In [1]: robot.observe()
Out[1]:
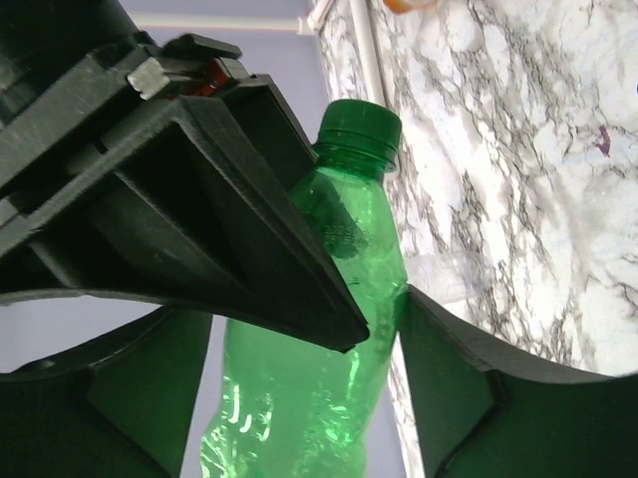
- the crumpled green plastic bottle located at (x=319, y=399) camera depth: 13.4 cm
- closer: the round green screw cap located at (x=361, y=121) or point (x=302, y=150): the round green screw cap located at (x=361, y=121)
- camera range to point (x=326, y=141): 13.7 cm
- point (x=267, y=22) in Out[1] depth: 77.5 cm
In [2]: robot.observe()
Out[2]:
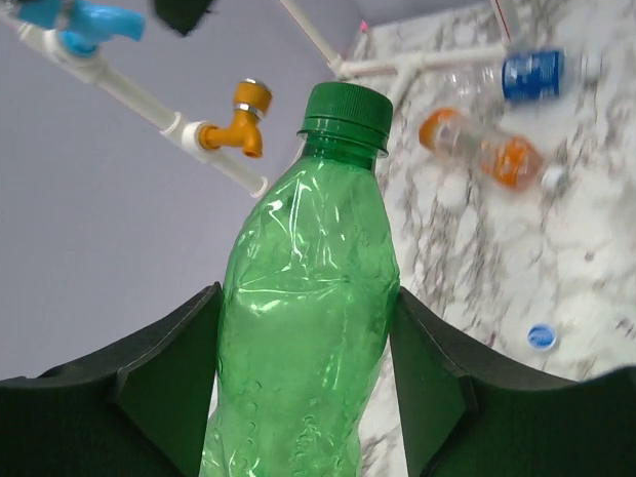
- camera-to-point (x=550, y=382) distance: 6.3 cm
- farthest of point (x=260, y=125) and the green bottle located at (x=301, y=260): point (x=260, y=125)
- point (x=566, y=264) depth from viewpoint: 45.4 cm
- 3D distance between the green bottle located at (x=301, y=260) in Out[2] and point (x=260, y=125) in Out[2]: 73.0 cm
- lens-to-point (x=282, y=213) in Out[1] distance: 10.2 cm
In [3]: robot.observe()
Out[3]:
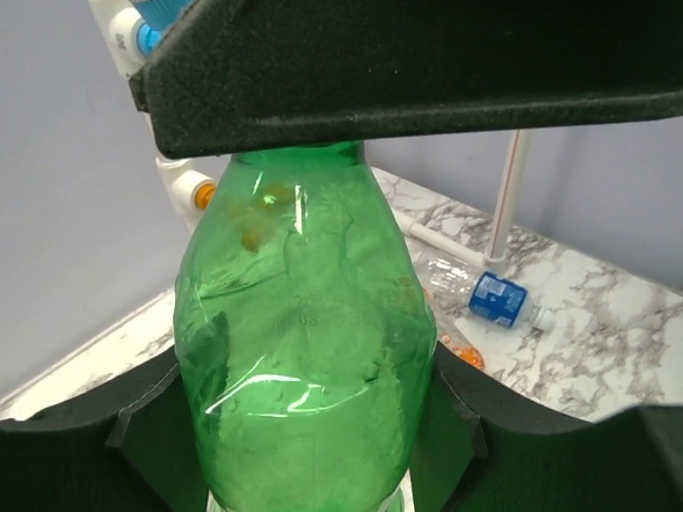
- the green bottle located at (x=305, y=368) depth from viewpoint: 8.2 cm
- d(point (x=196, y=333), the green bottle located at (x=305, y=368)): 2.2 cm
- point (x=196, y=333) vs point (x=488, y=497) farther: point (x=196, y=333)
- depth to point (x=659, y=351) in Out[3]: 63.5 cm
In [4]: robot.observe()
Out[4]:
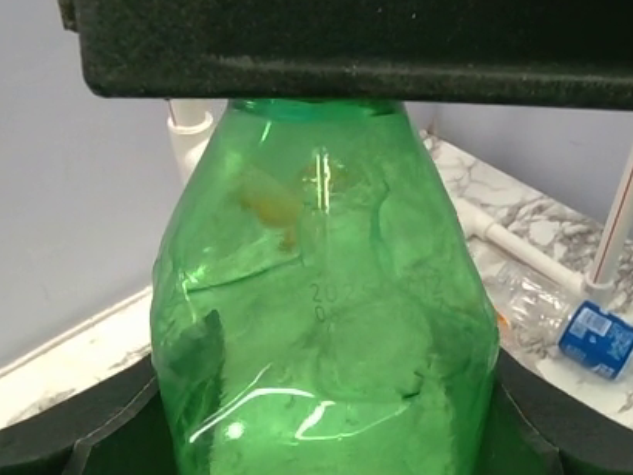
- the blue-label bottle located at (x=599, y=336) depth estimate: 62.1 cm
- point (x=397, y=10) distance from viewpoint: 6.6 cm
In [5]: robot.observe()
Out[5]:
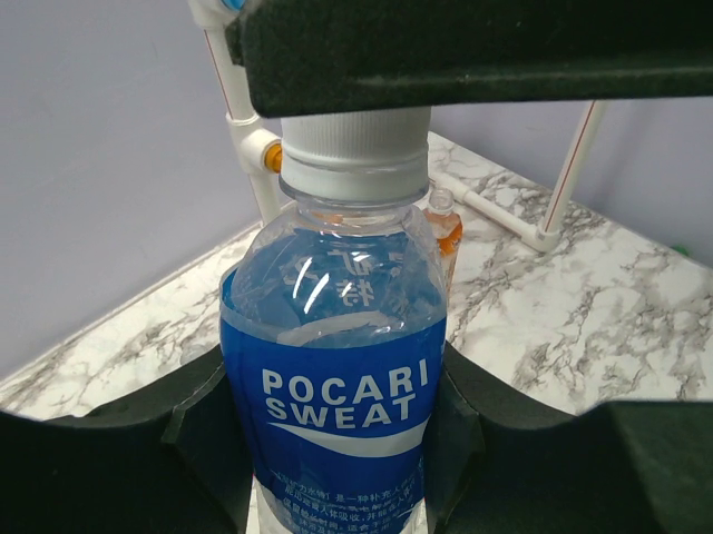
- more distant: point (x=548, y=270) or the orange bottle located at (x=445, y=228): point (x=548, y=270)
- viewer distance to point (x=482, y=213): 79.2 cm
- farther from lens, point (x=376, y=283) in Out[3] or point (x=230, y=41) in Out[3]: point (x=376, y=283) in Out[3]
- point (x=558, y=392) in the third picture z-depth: 59.7 cm
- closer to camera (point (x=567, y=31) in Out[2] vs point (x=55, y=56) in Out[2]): point (x=55, y=56) in Out[2]
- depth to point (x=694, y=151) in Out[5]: 66.4 cm
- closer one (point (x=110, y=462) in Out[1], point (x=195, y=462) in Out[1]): point (x=110, y=462) in Out[1]
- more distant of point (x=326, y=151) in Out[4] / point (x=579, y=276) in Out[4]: point (x=579, y=276) in Out[4]
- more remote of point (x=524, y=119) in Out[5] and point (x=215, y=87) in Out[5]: point (x=524, y=119) in Out[5]
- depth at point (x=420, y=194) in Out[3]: 94.1 cm
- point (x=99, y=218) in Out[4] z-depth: 70.9 cm
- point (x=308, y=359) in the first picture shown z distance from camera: 13.3 cm
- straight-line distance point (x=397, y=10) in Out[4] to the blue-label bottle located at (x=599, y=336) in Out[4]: 64.2 cm
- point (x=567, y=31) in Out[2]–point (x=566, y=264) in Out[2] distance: 37.8 cm
